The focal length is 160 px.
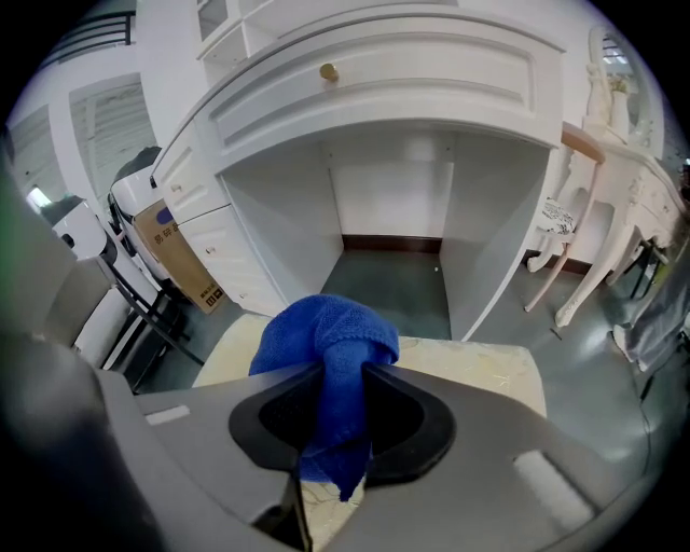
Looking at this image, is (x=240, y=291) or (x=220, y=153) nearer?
(x=220, y=153)

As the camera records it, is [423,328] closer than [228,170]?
No

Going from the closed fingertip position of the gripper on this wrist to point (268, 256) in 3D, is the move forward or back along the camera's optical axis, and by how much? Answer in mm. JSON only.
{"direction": "forward", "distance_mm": 354}

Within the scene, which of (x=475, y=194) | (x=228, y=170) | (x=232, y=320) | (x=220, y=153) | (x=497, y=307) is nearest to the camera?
(x=220, y=153)

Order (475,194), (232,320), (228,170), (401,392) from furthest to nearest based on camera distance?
1. (232,320)
2. (475,194)
3. (228,170)
4. (401,392)

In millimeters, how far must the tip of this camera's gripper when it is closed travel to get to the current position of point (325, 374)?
19

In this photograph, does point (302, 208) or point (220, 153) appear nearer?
point (220, 153)

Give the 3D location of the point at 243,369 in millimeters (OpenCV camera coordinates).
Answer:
(-97, 84, 127)

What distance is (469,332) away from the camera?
15.65 inches

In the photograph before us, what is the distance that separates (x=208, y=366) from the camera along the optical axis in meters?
0.132

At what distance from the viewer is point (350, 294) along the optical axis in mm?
781

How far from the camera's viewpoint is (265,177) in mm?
392

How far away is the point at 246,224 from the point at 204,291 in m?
0.747

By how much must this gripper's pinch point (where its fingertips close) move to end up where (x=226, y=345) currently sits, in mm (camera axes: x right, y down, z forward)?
(-125, 19, 42)

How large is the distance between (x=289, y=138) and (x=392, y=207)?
703 mm

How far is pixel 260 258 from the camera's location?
0.432m

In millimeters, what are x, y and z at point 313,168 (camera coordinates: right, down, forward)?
(-142, -470, 601)

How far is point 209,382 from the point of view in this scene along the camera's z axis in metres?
0.118

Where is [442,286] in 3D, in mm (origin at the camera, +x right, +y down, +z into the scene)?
(459, 30, 715)

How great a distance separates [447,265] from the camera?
68.6 centimetres

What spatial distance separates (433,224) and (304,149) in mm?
711

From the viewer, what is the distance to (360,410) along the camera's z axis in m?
0.082

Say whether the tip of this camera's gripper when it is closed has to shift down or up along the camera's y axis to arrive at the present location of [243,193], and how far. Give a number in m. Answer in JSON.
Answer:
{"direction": "up", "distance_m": 0.270}

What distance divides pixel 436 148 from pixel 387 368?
0.842 meters

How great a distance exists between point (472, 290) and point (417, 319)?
0.880ft

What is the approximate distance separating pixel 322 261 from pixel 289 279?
0.880 ft

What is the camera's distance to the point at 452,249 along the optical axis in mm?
636
